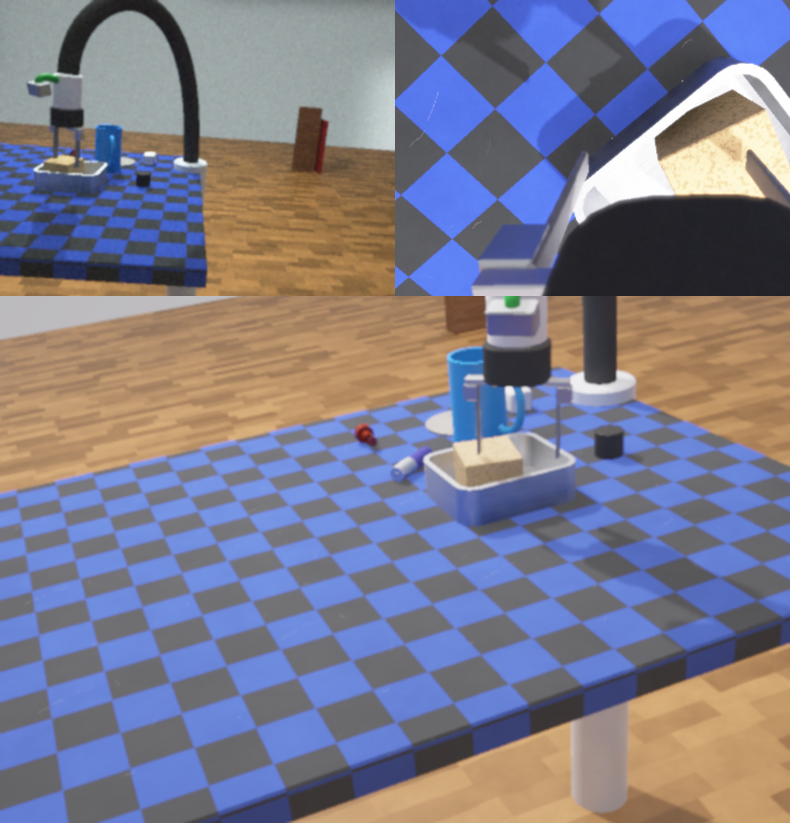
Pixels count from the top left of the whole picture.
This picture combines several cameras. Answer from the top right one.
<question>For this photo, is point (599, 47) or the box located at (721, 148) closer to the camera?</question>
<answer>box located at (721, 148)</answer>
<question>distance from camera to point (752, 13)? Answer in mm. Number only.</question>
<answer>166</answer>
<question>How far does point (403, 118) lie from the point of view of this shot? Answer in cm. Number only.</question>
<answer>22</answer>
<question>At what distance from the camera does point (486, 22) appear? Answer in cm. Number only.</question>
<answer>19</answer>
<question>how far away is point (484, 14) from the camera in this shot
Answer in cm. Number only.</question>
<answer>19</answer>
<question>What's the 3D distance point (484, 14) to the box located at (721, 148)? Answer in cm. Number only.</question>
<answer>16</answer>
